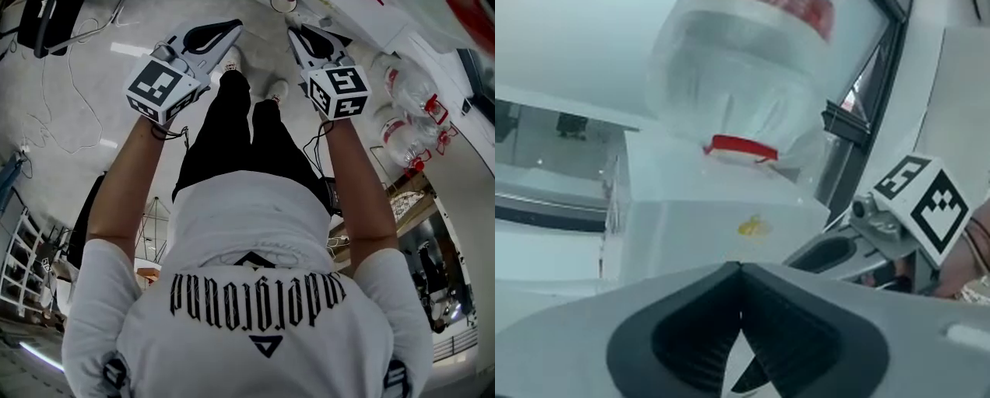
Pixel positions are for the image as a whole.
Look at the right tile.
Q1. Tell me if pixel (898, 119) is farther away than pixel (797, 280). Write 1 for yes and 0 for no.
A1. 1

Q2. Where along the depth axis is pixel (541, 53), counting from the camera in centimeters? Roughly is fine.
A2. About 48 centimetres.

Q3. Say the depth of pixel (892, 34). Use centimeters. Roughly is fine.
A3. About 107 centimetres.

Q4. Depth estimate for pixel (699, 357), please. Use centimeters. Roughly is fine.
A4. About 8 centimetres.

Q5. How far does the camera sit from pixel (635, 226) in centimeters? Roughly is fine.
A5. About 21 centimetres.

